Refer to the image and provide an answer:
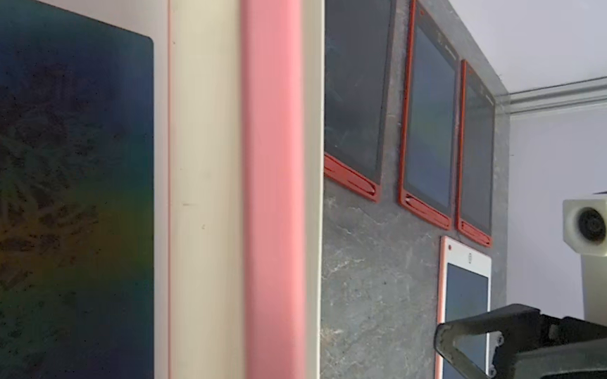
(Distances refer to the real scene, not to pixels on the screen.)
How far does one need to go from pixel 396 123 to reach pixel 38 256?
381mm

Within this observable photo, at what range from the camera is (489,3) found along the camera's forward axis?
0.676 meters

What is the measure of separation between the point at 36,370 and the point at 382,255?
331 mm

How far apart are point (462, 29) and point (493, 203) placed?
25.3cm

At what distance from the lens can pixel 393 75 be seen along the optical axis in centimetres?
49.8

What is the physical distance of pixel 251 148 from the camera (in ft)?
0.215

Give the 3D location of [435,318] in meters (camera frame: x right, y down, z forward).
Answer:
(0.149, 0.139, 0.560)

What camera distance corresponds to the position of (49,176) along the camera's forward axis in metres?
0.200

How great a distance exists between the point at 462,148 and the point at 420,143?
13.0cm

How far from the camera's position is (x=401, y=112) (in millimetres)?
510

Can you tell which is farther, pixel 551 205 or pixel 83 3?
pixel 551 205

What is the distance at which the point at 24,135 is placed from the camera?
0.632 feet

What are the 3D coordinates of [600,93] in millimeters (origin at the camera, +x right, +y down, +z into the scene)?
(493, -150, 850)

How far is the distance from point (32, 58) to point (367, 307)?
335mm

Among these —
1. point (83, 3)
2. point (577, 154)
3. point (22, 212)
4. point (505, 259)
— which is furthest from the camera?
point (577, 154)

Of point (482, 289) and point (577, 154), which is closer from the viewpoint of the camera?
point (482, 289)

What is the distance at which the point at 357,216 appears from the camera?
0.430 m

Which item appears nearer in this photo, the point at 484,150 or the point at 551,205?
the point at 484,150

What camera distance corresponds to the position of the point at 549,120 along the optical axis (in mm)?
899

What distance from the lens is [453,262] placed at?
1.980 feet

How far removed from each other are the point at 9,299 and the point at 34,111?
75 mm

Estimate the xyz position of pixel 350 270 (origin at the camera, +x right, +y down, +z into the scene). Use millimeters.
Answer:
(39, 66, 415)

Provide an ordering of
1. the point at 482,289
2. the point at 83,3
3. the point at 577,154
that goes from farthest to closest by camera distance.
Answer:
the point at 577,154
the point at 482,289
the point at 83,3
